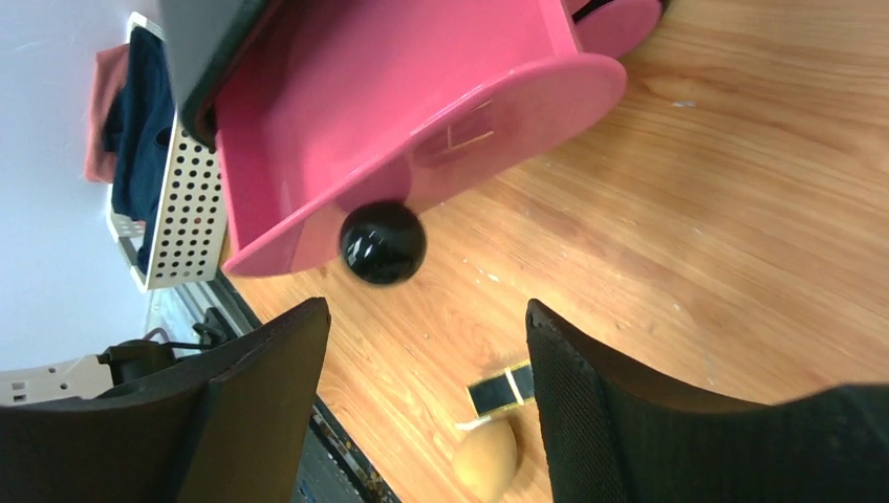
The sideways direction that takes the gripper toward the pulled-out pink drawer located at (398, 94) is left.
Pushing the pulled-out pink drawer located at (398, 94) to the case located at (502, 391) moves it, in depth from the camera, farther
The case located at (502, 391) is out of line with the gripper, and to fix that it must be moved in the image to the left.
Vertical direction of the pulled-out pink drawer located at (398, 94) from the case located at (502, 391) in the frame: up
